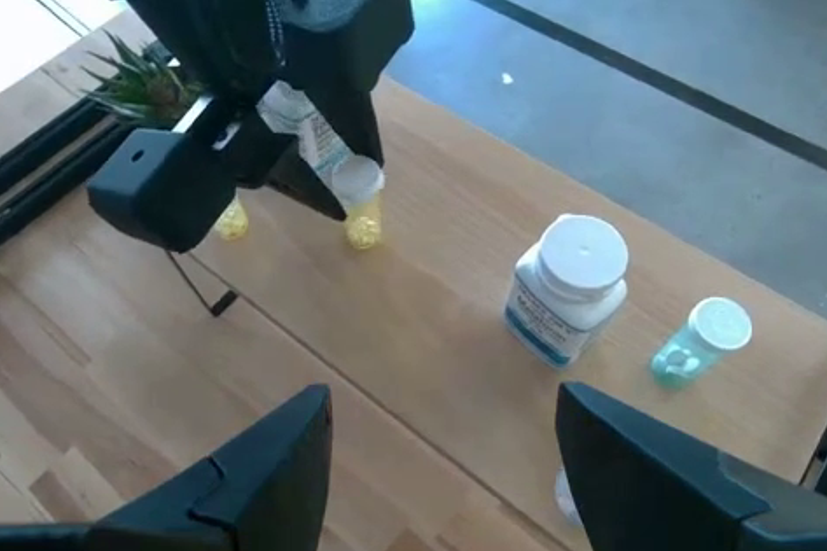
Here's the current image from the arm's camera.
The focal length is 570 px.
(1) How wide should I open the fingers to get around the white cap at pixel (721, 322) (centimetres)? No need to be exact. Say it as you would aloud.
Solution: three centimetres
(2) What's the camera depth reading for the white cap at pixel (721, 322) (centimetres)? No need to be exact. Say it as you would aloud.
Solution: twenty-six centimetres
